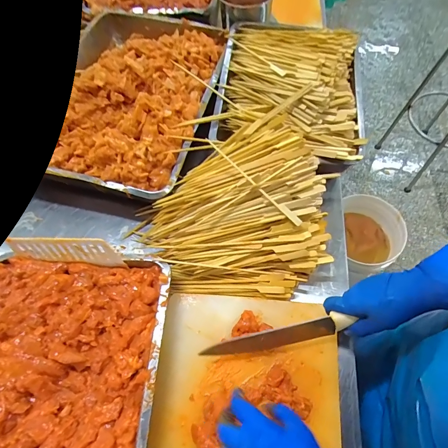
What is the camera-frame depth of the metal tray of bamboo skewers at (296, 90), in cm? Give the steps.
Opposite edges: (221, 92), (355, 92)
Real size across the view ≈ 26.9 cm
Size in pixels = 355 - 221 = 134 px
Focal length ≈ 290 px
Depth = focal length × real size / size in pixels = 290 × 26.9 / 134 = 58.2 cm
